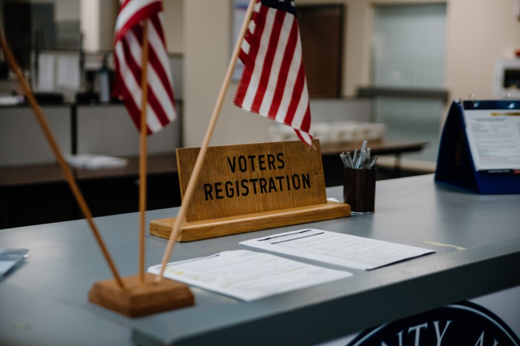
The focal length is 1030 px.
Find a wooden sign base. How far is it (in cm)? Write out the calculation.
Location: (250, 222)
Opposite edges: (151, 232), (350, 209)
Size in pixels = sqrt((350 - 151)^2 + (232 - 209)^2) = 200 px
Real size: about 35.6 cm
Distance = focal length * real size / size in pixels = 1030 * 35.6 / 200 = 183.3 cm
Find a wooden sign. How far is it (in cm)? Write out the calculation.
Location: (253, 189)
Opposite edges: (152, 221), (324, 180)
Size in pixels = sqrt((324 - 152)^2 + (221 - 180)^2) = 177 px
Real size: about 32.1 cm
Distance = focal length * real size / size in pixels = 1030 * 32.1 / 177 = 186.8 cm
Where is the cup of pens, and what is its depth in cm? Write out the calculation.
Location: (359, 179)
Opposite edges: (360, 213), (363, 141)
Size in pixels = sqrt((363 - 360)^2 + (213 - 141)^2) = 72 px
Real size: about 14.1 cm
Distance = focal length * real size / size in pixels = 1030 * 14.1 / 72 = 201.7 cm
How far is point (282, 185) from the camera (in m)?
1.91
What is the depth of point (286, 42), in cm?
175.4
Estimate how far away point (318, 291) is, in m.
1.48
